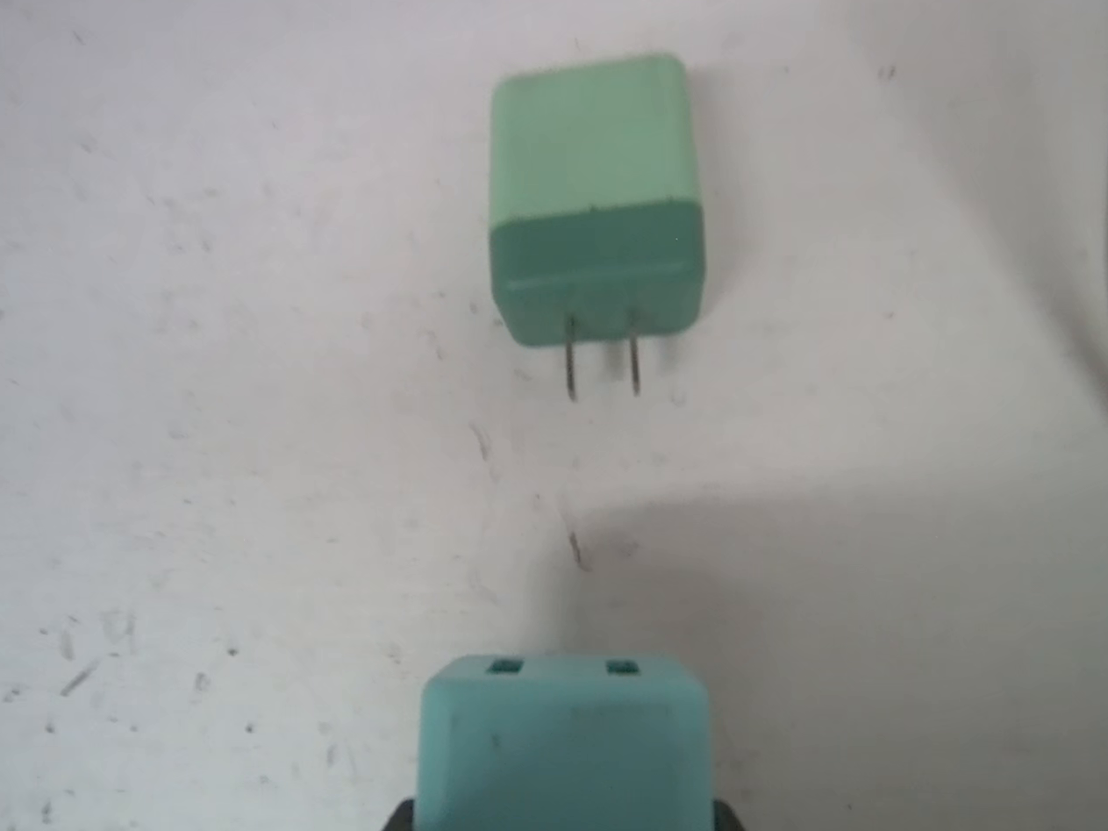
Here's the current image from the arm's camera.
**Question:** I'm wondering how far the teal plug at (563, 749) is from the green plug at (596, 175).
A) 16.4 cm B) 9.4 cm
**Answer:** B)

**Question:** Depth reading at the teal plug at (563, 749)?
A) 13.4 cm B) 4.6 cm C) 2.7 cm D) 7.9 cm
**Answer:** D)

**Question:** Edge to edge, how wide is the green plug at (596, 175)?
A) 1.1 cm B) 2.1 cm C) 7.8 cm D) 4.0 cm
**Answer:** D)

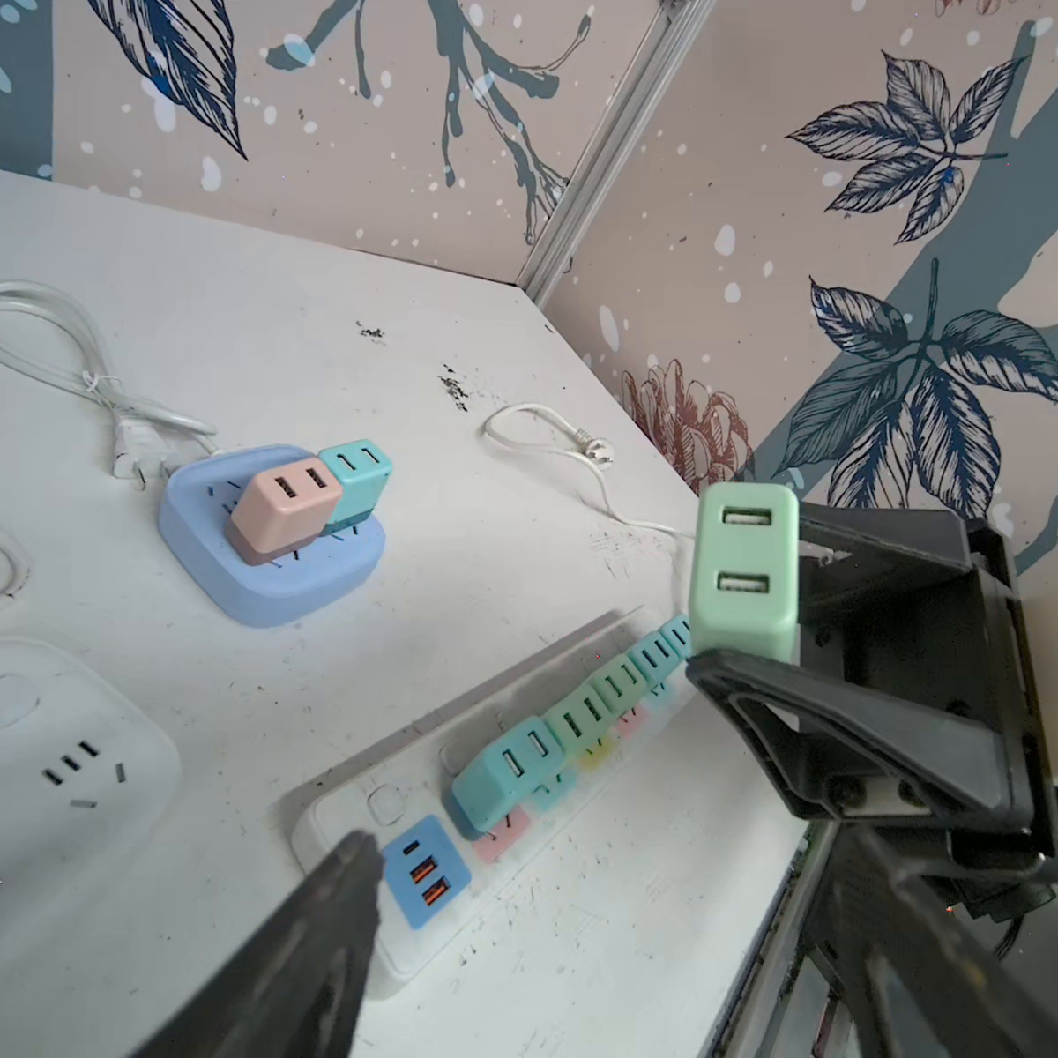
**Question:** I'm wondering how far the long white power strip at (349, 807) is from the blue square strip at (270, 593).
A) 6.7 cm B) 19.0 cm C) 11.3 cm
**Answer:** C)

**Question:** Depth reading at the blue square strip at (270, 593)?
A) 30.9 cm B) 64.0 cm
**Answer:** A)

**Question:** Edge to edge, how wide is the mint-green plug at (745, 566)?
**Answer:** 2.7 cm

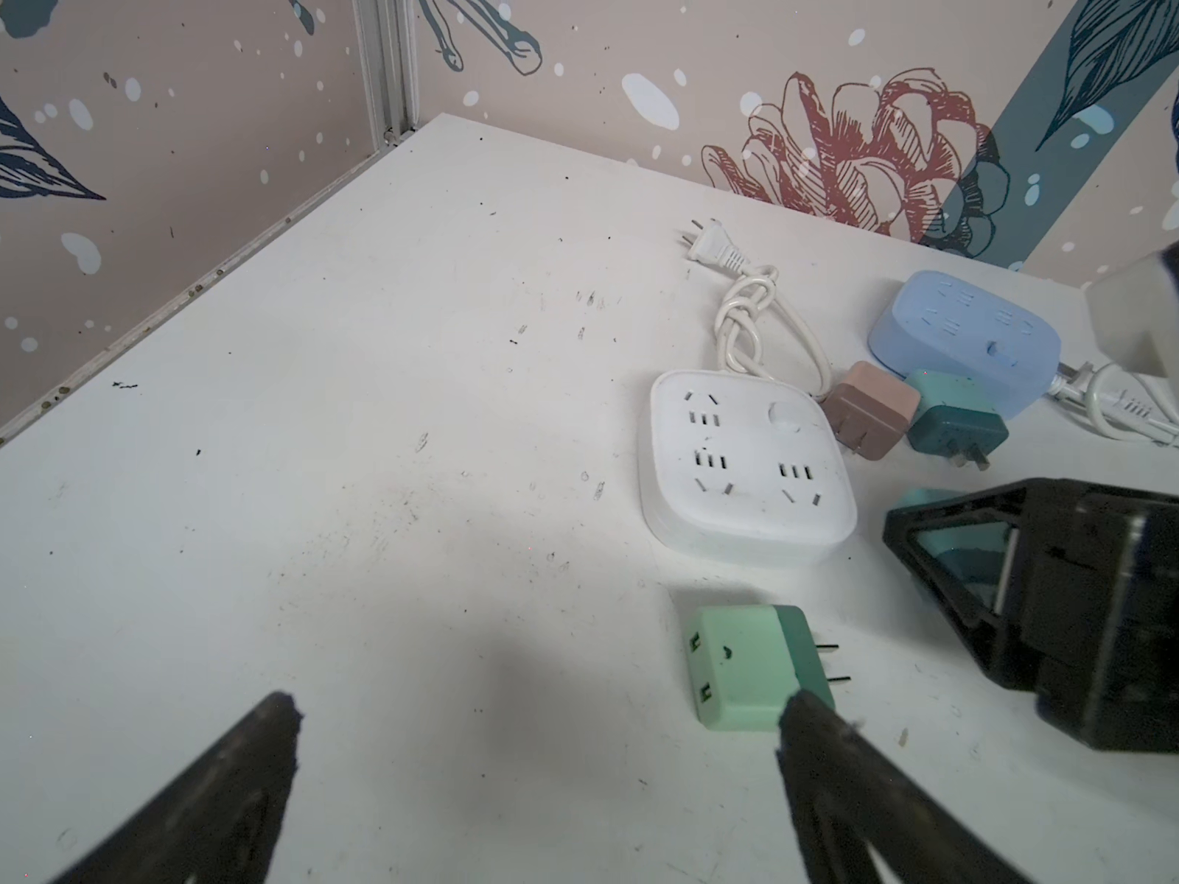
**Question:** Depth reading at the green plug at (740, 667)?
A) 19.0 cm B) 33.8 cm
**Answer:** A)

